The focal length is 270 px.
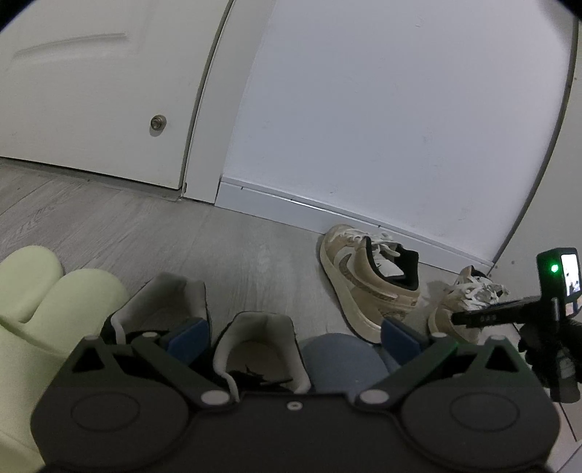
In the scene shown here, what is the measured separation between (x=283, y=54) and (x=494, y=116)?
0.445m

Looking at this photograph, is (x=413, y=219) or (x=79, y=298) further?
(x=413, y=219)

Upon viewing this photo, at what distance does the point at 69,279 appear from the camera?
0.661 ft

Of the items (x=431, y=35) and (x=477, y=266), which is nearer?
(x=431, y=35)

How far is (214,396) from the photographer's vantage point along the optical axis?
58 millimetres

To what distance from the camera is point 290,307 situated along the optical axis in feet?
1.120

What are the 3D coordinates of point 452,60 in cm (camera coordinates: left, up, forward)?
(-29.9, 36.3, 36.2)

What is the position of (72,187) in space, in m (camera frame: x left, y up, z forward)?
(0.454, 0.128, 0.401)

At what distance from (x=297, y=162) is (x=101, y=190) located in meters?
0.394

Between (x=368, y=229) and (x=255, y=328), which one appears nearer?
(x=255, y=328)

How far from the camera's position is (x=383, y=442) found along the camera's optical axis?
0.042 metres

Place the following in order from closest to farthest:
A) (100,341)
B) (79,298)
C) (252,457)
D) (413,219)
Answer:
(252,457)
(100,341)
(79,298)
(413,219)

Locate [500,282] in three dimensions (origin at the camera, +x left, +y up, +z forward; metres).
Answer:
(-0.542, -0.086, 0.571)

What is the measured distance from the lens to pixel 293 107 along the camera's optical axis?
1.402 feet

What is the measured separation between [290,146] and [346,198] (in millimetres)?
148

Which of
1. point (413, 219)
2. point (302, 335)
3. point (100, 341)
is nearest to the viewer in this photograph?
point (100, 341)

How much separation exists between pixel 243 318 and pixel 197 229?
0.274 metres

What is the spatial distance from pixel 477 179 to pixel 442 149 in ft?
0.393

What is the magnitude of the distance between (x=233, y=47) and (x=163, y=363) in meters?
0.483

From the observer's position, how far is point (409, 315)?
0.400 meters

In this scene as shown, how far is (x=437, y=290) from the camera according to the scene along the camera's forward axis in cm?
50.6

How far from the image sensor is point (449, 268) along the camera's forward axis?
59.9 cm

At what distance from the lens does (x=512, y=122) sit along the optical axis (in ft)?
1.344
